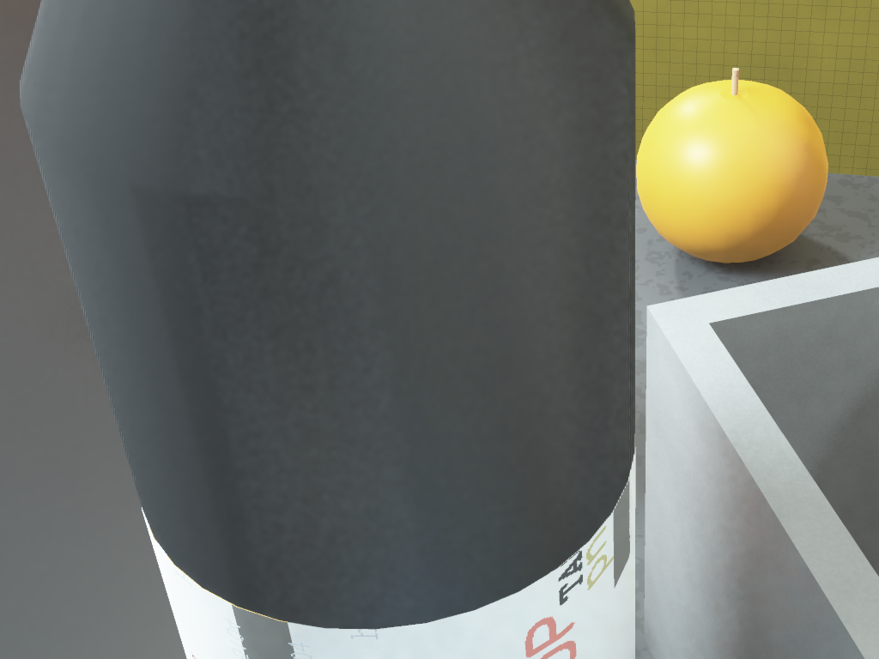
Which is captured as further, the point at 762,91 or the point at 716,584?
the point at 762,91

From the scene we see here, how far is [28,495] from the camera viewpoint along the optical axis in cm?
145.0

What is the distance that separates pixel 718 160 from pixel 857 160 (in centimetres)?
43.1

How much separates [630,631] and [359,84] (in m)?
0.14

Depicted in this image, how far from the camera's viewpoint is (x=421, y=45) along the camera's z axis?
161mm

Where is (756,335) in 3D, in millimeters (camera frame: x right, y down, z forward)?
(75, 1, 323)

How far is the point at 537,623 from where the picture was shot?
21.8cm

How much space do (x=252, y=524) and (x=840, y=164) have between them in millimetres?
769

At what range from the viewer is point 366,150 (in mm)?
161

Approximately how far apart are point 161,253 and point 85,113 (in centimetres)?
2.0

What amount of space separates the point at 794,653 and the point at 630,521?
61 millimetres

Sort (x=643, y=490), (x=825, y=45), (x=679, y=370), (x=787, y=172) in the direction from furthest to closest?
1. (x=825, y=45)
2. (x=787, y=172)
3. (x=643, y=490)
4. (x=679, y=370)

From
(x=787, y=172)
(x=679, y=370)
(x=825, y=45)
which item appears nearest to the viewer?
(x=679, y=370)

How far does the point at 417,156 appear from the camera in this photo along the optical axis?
0.16 meters

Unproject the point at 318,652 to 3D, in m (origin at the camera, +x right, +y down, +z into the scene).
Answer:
(-0.019, 0.051, 0.213)

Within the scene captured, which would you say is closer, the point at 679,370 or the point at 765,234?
the point at 679,370

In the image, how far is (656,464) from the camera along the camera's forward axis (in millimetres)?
346

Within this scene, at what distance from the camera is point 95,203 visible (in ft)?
0.57

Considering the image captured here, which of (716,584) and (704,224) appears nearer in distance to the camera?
(716,584)

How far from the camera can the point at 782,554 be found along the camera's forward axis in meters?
0.27

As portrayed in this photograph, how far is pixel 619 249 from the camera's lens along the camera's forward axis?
196 mm

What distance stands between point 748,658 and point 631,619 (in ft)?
0.21

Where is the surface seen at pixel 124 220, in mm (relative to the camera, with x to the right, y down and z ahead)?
(-40, -14, 172)
